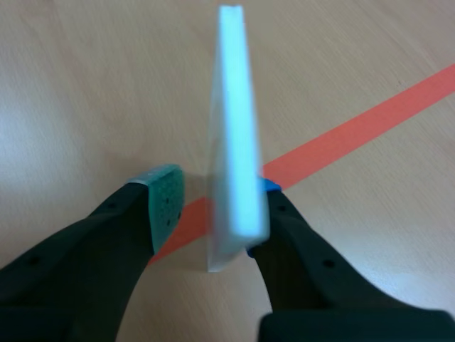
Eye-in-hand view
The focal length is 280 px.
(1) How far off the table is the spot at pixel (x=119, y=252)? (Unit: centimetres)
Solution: approx. 6.8 centimeters
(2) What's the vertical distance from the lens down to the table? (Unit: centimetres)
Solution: approx. 16.2 centimeters
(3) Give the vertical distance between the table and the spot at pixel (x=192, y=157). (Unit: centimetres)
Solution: approx. 0.0 centimeters
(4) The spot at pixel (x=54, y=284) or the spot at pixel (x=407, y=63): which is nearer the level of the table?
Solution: the spot at pixel (x=407, y=63)
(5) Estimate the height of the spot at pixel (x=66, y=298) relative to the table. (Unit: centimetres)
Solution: approx. 8.8 centimeters
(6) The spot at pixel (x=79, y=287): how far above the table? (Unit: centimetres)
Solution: approx. 8.4 centimeters
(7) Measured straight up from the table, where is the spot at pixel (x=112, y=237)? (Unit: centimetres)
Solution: approx. 7.4 centimeters
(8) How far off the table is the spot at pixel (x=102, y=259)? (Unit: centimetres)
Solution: approx. 7.6 centimeters
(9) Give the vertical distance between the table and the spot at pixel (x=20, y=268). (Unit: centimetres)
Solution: approx. 9.4 centimeters
